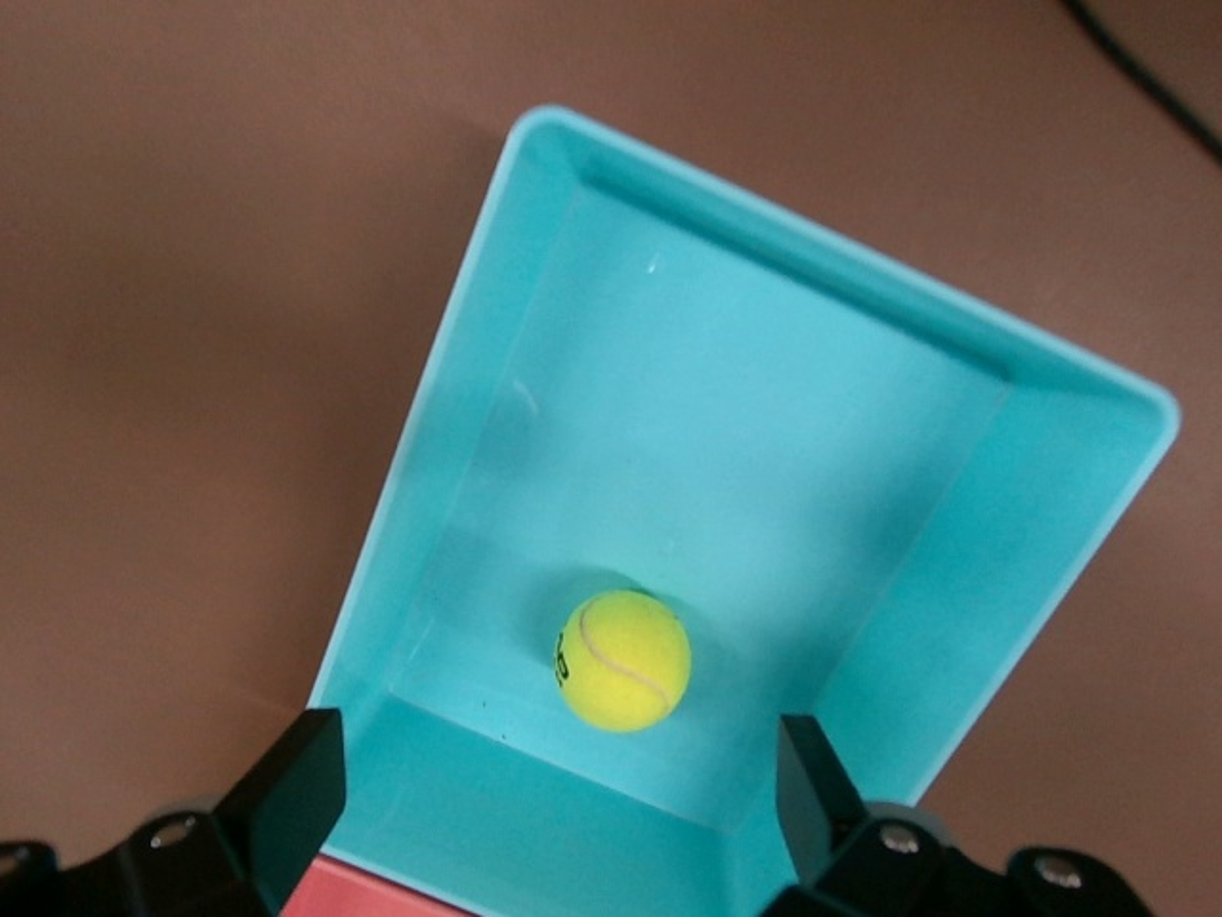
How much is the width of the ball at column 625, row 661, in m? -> 0.06 m.
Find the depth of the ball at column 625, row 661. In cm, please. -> 33 cm.
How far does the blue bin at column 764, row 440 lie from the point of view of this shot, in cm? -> 36 cm.
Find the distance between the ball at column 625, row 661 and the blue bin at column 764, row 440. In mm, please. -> 123 mm.
